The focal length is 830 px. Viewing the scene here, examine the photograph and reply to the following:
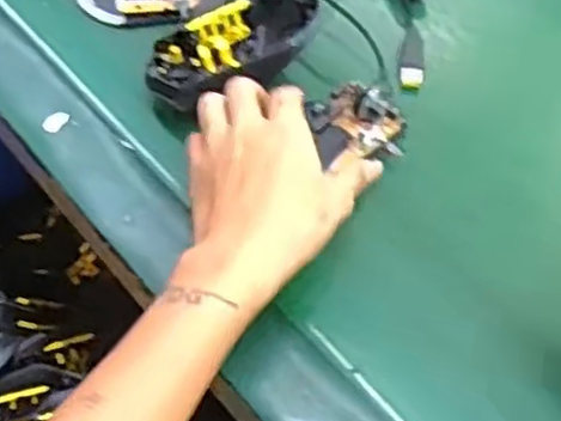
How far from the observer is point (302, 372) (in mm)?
453

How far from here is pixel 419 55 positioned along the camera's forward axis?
1.861 feet

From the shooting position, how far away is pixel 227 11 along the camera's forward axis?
0.552 meters

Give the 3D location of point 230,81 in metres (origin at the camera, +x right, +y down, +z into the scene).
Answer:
(-0.031, -0.077, 0.497)

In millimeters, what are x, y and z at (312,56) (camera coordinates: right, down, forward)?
(20, -103, 563)

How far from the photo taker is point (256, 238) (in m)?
0.418

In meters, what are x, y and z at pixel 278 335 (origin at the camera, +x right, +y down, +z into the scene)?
(-0.002, 0.070, 0.462)

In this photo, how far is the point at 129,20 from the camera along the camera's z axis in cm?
57.9

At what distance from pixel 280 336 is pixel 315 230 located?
6.8cm

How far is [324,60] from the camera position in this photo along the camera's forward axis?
56.5 centimetres

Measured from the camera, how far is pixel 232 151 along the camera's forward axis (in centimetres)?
45.6

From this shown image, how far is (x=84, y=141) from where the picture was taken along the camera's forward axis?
21.04 inches

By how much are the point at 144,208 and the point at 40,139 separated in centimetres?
8.8

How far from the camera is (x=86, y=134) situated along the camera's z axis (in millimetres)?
536
